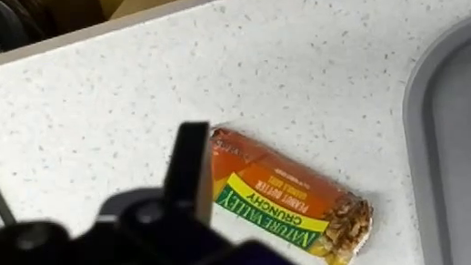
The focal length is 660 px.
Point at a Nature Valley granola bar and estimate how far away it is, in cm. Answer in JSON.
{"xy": [269, 189], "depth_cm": 38.7}
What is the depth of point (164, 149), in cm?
40.5
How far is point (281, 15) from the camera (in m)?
0.381
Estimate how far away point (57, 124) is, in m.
0.397
